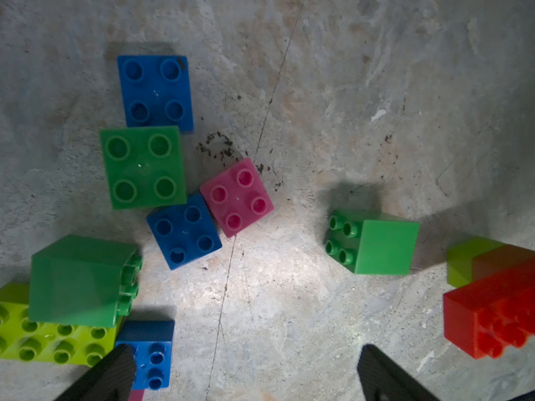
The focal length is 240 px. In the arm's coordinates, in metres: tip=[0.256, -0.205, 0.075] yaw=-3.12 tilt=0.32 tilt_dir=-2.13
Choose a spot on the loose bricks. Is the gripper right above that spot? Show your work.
Loose bricks: pixel (145, 167)
Where the gripper would land: (227, 273)
Error right in the picture ≈ -0.038 m
Error up in the picture ≈ 0.068 m
Picture right, in the arm's axes = (cos(yaw), sin(yaw)) = (cos(-3.12), sin(-3.12)) = (-1.000, -0.022)
Picture up, in the arm's axes = (-sin(yaw), cos(yaw)) = (0.022, -1.000)
Move = error right · picture right + error up · picture up = -0.038 · (-1.000, -0.022) + 0.068 · (0.022, -1.000) = (0.039, -0.067) m
New position = tip + move = (0.256, -0.205) + (0.039, -0.067) = (0.295, -0.272) m
Distance to move = √(0.039² + (-0.067)²) = 0.078 m
Lined up (within 0.02 m)? 0.078 ≥ 0.02, so no
